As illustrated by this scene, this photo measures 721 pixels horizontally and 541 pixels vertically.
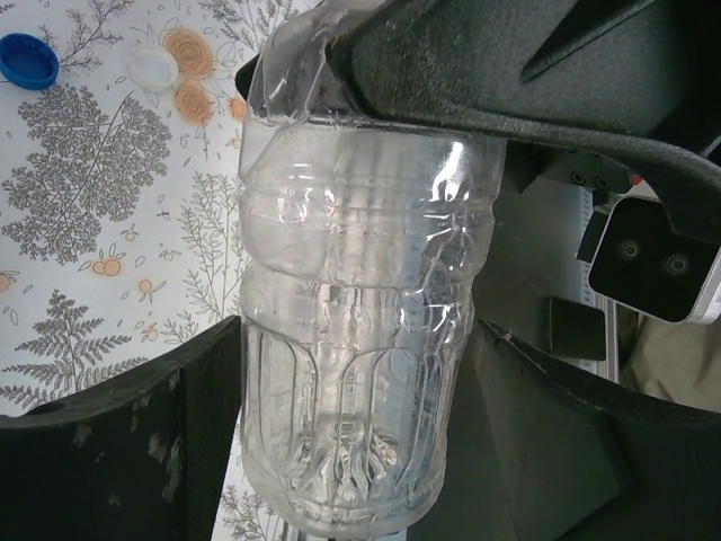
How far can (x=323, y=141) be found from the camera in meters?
0.089

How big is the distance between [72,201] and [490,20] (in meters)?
0.298

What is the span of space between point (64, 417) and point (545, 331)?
2.008ft

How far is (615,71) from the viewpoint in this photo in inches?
3.40

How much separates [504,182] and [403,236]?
0.093 metres

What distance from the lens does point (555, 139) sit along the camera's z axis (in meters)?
0.085

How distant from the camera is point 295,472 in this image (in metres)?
0.112

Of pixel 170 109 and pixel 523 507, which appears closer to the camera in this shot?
pixel 523 507

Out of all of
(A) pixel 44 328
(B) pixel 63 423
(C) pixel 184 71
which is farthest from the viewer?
(C) pixel 184 71

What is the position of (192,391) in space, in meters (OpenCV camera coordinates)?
(-0.038, 0.028, 0.101)

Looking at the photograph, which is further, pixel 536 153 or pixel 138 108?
pixel 138 108

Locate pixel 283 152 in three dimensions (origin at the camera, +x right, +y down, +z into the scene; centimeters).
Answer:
(-1.5, -2.5, 9.3)

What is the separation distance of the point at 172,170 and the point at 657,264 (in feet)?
1.008

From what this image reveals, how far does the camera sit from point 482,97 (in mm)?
76

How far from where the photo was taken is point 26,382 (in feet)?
0.851

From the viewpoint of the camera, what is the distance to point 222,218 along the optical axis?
34.7 centimetres

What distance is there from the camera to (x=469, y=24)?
2.77 inches

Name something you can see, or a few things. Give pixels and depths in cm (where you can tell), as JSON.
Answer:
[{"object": "clear ribbed plastic bottle", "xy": [349, 338]}, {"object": "blue cap", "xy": [25, 61], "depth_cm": 27.6}, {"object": "white cap", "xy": [150, 68], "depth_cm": 32.6}]
